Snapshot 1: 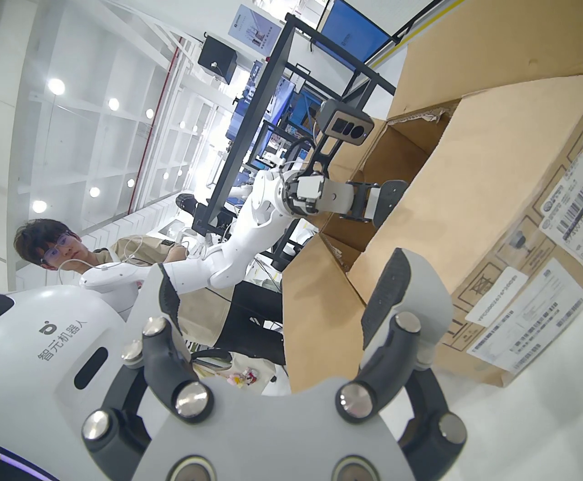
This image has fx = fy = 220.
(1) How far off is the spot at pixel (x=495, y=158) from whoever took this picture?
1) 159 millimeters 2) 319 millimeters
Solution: 1)
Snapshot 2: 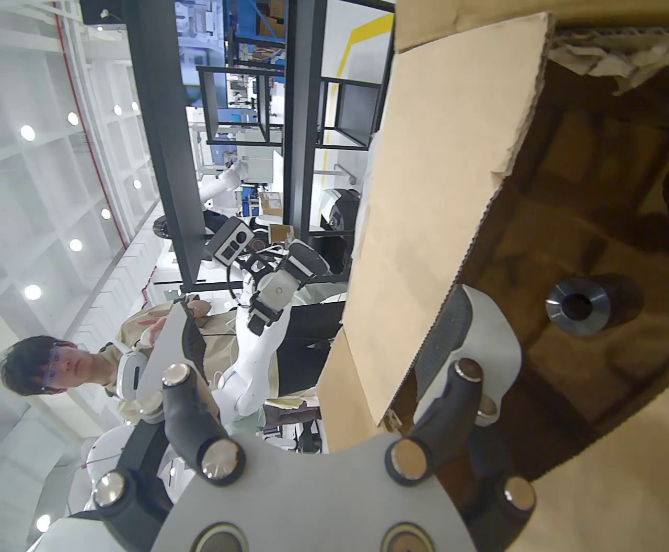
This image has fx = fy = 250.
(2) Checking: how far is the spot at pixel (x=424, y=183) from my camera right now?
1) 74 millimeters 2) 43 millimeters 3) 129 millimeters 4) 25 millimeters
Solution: 3)
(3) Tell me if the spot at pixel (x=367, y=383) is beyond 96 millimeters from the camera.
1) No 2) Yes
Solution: 2)
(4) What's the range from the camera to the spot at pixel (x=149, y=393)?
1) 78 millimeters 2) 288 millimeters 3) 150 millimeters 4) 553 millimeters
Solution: 1)
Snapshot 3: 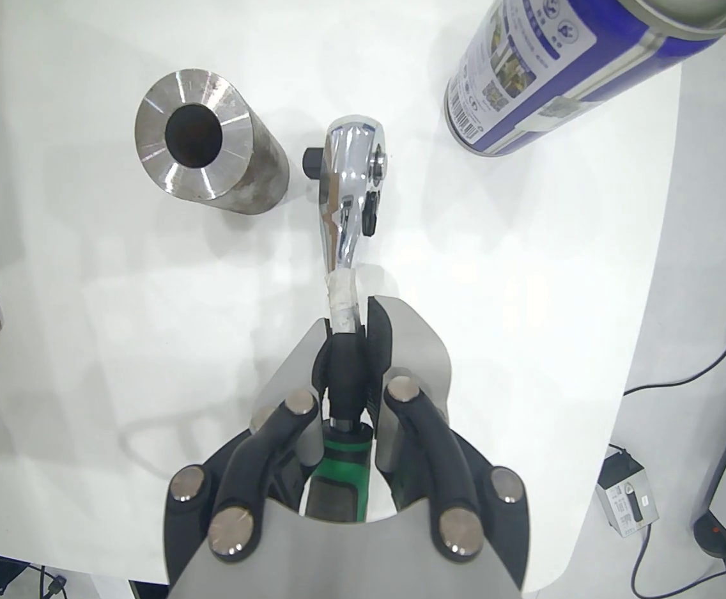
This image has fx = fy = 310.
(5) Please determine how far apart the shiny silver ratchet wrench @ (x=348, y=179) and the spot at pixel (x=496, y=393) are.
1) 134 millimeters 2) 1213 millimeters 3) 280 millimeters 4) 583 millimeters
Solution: 1)
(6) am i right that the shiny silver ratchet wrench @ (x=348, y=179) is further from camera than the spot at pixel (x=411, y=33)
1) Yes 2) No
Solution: 2)
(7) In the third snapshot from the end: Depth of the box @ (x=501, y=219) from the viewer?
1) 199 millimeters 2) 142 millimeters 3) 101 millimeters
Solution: 2)
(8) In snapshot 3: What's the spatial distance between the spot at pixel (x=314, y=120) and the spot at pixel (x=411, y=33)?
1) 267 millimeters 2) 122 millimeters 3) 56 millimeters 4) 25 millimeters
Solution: 3)
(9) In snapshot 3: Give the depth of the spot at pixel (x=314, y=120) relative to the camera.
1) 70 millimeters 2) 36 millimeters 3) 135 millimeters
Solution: 3)
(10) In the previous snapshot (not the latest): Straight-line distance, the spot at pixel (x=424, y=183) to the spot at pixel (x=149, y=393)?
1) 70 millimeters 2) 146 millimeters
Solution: 2)
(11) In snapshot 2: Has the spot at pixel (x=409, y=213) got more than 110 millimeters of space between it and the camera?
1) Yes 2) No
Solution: 1)
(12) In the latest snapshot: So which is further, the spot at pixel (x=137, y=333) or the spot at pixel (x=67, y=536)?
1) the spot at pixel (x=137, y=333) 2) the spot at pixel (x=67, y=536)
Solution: 2)
